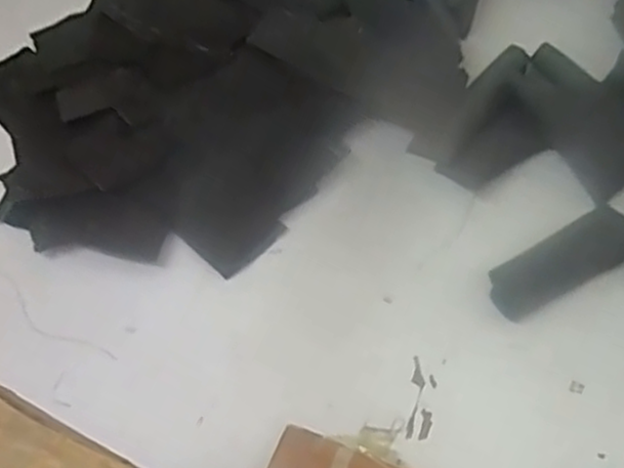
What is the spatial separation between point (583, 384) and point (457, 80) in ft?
0.751

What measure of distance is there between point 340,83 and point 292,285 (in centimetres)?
15.5

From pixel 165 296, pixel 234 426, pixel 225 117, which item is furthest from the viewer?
pixel 225 117

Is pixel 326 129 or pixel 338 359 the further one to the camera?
pixel 326 129

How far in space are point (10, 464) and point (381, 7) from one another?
1.364 feet

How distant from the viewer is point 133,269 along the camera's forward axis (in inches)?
20.25

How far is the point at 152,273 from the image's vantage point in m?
0.513

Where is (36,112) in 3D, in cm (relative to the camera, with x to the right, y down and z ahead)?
(-19.6, -8.5, 57.7)

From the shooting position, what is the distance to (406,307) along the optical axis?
48.8cm

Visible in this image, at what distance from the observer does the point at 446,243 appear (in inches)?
20.06

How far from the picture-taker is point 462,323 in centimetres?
48.2

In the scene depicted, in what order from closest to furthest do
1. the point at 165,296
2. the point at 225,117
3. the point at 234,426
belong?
the point at 234,426 < the point at 165,296 < the point at 225,117

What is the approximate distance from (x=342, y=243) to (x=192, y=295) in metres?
0.103

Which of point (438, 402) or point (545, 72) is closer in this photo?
point (438, 402)

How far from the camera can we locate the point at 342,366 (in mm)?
469

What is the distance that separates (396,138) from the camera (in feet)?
1.794

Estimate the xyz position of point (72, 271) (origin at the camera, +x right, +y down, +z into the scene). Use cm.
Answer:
(-15.6, 2.6, 51.6)

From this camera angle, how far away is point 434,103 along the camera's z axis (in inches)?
21.76

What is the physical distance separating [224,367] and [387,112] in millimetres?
211

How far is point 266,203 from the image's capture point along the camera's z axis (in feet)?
1.739

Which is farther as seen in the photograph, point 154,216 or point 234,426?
point 154,216

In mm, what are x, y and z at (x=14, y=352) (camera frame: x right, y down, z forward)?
(-185, 75, 491)

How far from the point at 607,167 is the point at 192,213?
280 mm
